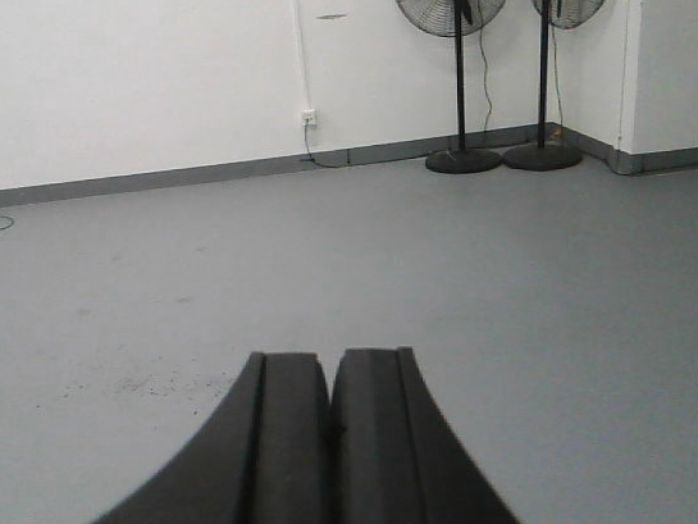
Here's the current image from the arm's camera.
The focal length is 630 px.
Depth to the wall socket at (308, 119), please.
1. 655 centimeters
2. 341 centimeters
2. 341 centimeters

How far do you reckon the surface at (260, 172) is from the wall socket at (308, 119)?
1. 40 centimeters
2. 80 centimeters
3. 20 centimeters
4. 10 centimeters
1. 40 centimeters

Need the closer of the surface at (176, 254) and the surface at (260, 172) to the camera.
1. the surface at (260, 172)
2. the surface at (176, 254)
2. the surface at (176, 254)

Could you estimate how far the surface at (474, 19) is from the camera?
1. 325 centimeters
2. 215 centimeters
1. 325 centimeters

